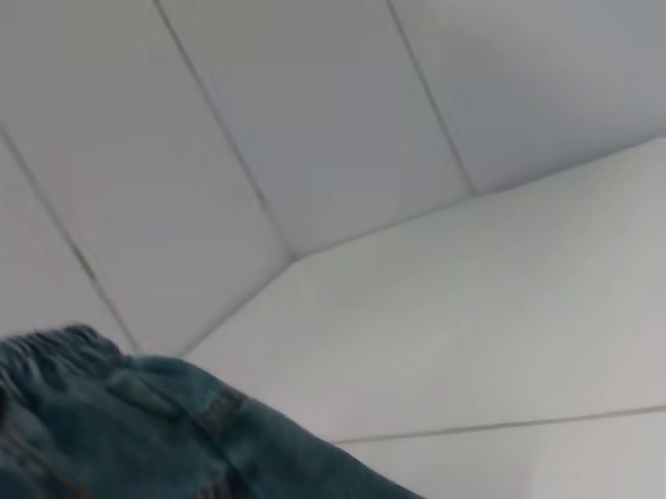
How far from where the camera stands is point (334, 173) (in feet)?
3.86

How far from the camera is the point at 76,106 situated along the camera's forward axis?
90.5 cm

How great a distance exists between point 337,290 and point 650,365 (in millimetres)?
589

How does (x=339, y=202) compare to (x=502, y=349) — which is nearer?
(x=502, y=349)

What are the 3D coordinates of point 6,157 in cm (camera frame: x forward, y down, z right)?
(80.1, -11.8, -41.9)

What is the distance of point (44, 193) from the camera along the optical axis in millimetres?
833

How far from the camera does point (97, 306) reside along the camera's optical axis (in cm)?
85.5

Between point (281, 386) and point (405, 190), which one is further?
point (405, 190)

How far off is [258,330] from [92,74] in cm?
45.4

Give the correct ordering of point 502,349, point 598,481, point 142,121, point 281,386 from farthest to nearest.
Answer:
point 142,121 > point 281,386 > point 502,349 > point 598,481

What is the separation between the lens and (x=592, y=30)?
87.2 centimetres

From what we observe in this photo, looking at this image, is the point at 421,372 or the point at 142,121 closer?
the point at 421,372

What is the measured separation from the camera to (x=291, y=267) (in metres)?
1.29

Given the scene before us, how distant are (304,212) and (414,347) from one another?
0.69 metres

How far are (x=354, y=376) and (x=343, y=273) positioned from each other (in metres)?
0.43

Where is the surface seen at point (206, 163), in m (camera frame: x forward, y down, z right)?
(1.137, -0.158, -0.240)

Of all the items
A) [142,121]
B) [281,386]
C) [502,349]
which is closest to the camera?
[502,349]

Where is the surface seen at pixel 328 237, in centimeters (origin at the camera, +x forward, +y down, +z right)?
(125.3, -2.8, -2.3)

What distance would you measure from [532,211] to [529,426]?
0.51 meters

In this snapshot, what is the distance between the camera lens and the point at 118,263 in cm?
90.3

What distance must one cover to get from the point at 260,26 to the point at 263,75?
0.08 meters

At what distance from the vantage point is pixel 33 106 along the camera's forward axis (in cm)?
84.4

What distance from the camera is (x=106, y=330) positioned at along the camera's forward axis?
86.2cm
